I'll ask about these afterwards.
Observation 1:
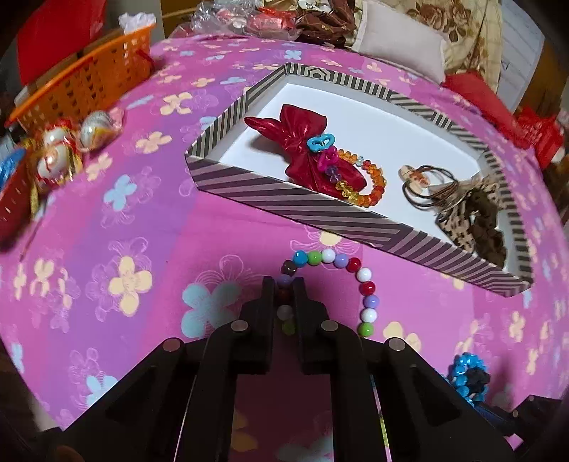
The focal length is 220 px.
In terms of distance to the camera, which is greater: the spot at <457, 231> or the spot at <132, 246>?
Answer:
the spot at <457, 231>
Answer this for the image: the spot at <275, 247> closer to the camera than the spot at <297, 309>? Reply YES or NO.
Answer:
NO
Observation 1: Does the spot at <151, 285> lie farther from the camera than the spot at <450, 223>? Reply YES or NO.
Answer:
NO
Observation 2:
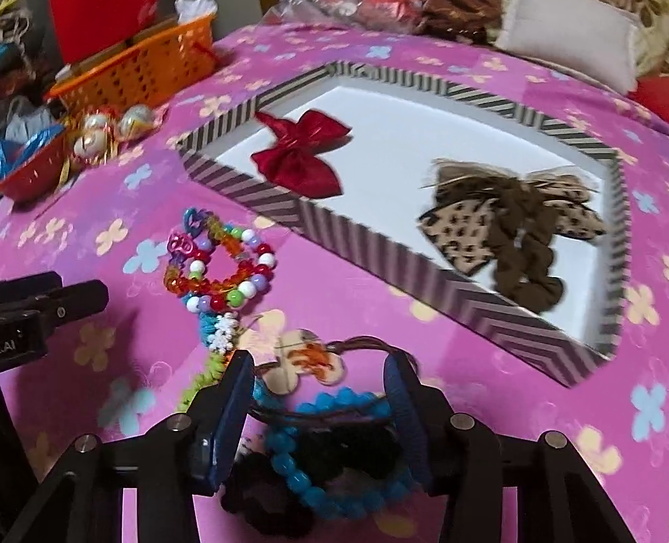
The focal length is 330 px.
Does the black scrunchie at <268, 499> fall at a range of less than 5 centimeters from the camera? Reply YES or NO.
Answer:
NO
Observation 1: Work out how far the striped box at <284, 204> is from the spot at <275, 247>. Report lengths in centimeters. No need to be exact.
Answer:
about 3 centimeters
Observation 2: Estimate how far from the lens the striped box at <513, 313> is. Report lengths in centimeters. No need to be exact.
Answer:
about 13 centimeters
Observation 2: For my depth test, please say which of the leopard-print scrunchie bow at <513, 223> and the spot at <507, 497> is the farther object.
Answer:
the leopard-print scrunchie bow at <513, 223>
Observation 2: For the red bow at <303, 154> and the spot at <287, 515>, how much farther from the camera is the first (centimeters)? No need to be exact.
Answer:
about 13 centimeters
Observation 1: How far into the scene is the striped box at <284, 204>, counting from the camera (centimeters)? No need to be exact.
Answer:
about 14 centimeters
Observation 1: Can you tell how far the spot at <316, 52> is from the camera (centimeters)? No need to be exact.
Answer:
about 40 centimeters
